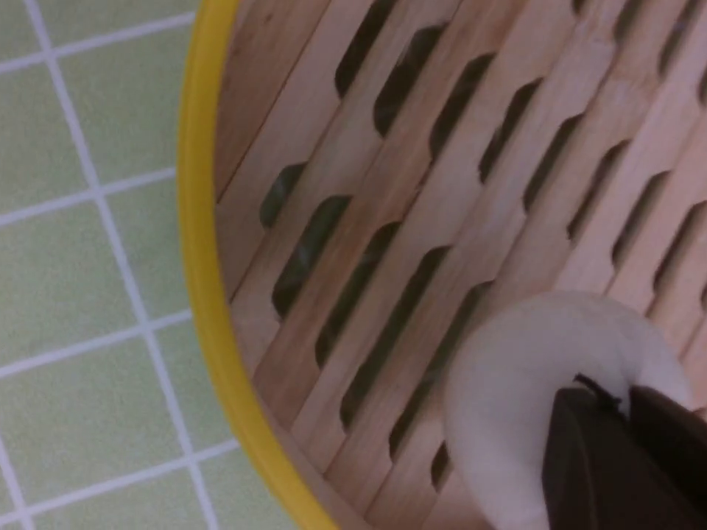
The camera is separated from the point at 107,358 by 187 mm.
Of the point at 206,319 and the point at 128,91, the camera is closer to the point at 206,319.
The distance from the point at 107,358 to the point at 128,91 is 75 mm.
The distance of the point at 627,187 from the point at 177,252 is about 130 mm.
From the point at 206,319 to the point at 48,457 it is 92 mm.
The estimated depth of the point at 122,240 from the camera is 186 mm.
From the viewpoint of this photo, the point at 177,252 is 188 mm away.
